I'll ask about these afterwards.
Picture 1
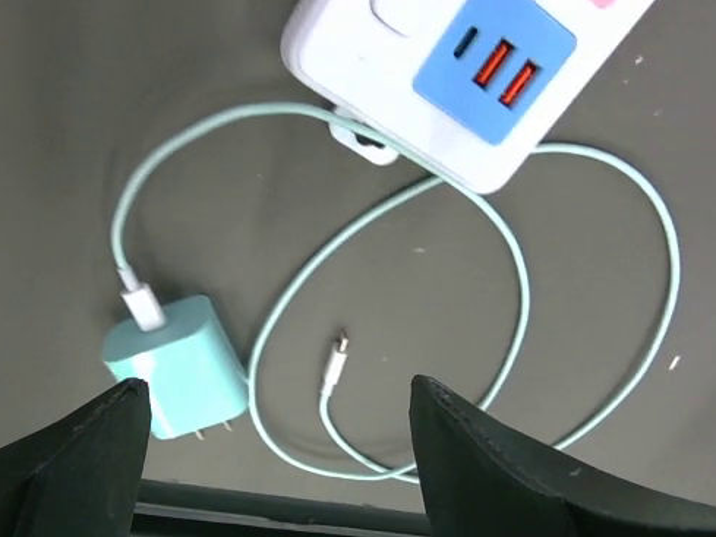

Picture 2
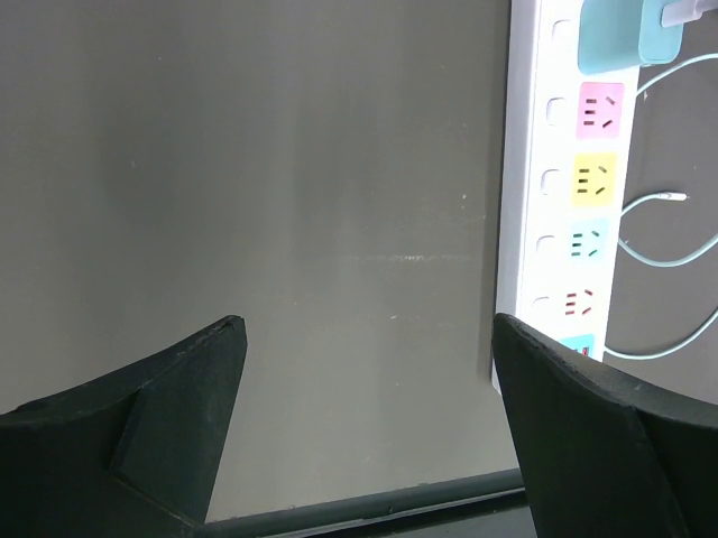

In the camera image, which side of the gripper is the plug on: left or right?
right
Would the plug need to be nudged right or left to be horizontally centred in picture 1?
right
